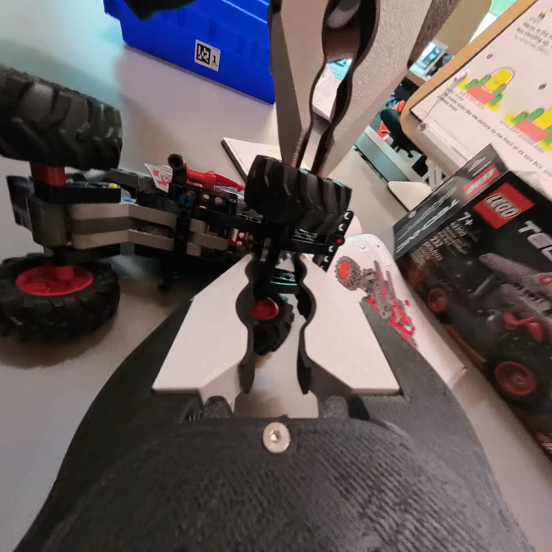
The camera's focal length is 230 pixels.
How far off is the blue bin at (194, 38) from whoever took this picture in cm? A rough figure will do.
38 cm

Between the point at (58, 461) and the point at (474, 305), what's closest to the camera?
the point at (58, 461)

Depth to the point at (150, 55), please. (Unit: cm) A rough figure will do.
39 cm

